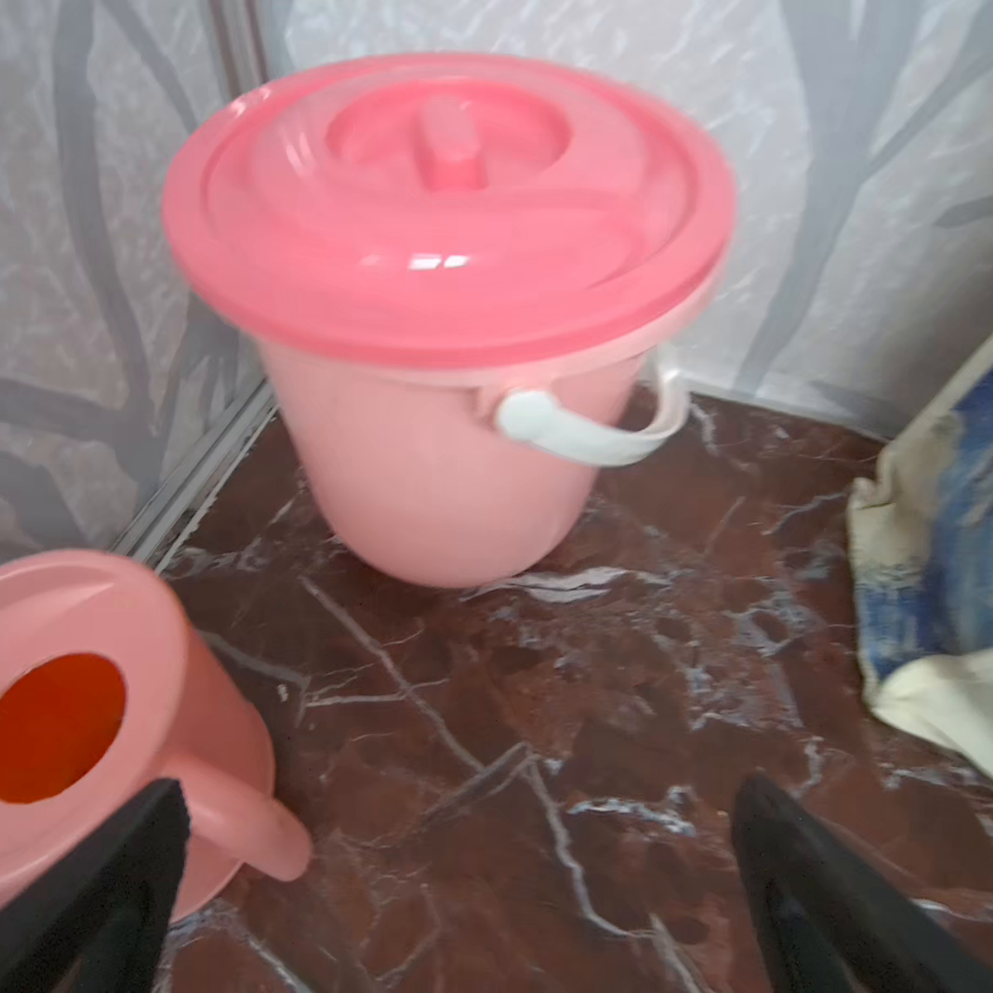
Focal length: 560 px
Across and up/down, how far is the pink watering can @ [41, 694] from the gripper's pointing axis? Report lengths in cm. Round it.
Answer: Left: 13 cm and down: 4 cm
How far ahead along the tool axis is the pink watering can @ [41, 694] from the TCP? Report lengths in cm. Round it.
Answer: 6 cm
